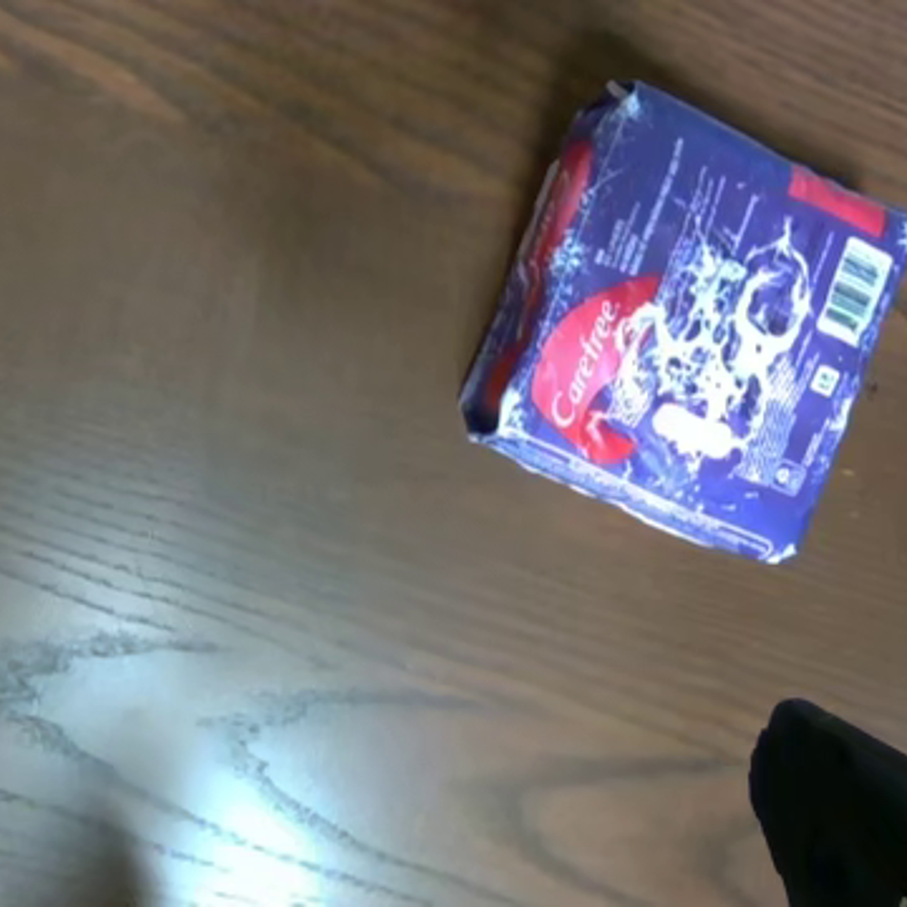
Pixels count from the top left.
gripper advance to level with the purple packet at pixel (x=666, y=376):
17.5 cm.
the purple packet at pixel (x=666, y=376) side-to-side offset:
Right by 9.7 cm.
